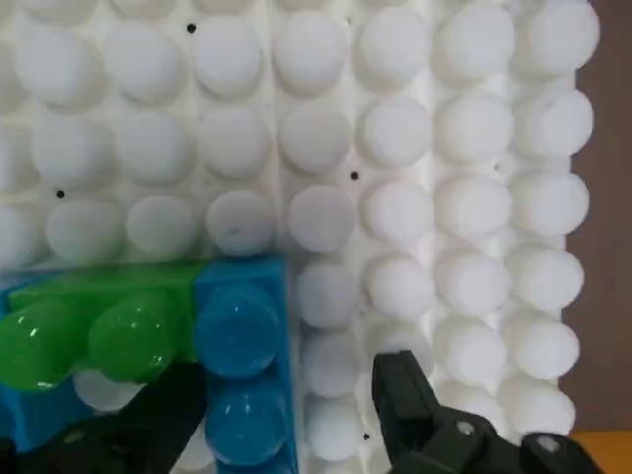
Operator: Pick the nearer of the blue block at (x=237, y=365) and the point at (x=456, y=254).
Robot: the blue block at (x=237, y=365)
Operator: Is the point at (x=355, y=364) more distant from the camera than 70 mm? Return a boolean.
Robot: true
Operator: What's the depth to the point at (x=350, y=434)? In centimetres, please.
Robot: 16.8 cm
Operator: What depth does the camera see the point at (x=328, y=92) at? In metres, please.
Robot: 0.150 m
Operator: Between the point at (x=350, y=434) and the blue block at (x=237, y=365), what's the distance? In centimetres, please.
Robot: 8.1 cm
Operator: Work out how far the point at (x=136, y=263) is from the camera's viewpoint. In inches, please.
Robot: 6.2 in
